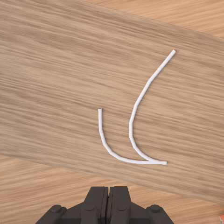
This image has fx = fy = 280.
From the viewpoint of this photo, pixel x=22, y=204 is 39.1 cm away.
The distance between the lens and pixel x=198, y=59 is 33.9 cm.
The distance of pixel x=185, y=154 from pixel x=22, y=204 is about 23.4 cm.
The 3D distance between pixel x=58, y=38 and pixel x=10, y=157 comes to 16.7 cm.
